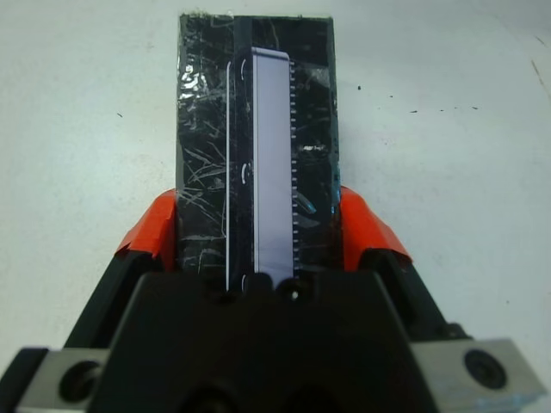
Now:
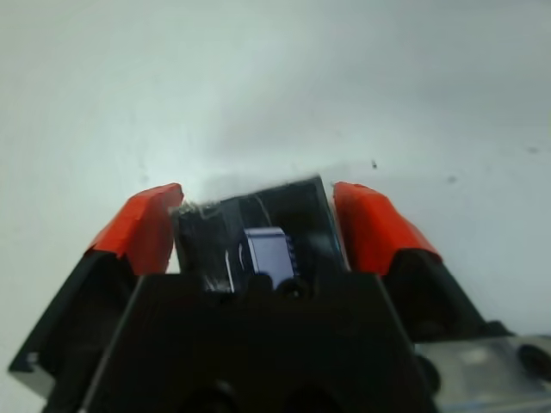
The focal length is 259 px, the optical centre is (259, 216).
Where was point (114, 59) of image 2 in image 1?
out of view
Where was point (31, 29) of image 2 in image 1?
out of view
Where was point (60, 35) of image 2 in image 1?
out of view
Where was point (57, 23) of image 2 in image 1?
out of view
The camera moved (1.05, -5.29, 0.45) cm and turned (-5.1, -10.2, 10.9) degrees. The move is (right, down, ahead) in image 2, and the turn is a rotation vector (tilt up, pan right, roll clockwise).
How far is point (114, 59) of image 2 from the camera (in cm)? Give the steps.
In image 1: out of view, so can't triangulate
Depth ≈ 14.4 cm
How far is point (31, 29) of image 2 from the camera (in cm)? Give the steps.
In image 1: out of view, so can't triangulate
Depth ≈ 16.1 cm
